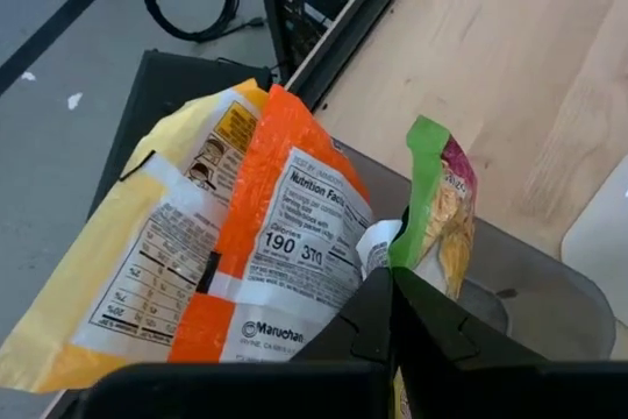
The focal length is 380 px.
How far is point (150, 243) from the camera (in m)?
0.118
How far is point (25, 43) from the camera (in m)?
1.200
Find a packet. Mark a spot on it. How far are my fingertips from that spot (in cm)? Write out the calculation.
Where the fingertips would meet: pixel (386, 279), depth ≈ 11.0 cm
Packet: pixel (97, 325), depth ≈ 11.0 cm
Ahead = object depth − fingertip depth = 11.0 − 11.0 = 0.0 cm
Right of the fingertips ≈ -8.5 cm
Down from the fingertips ≈ 1.4 cm
Straight-line distance = √(ahead² + right² + down²) = √(0.0² + (-8.5)² + 1.4²) = 8.6 cm
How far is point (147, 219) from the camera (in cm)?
11.8
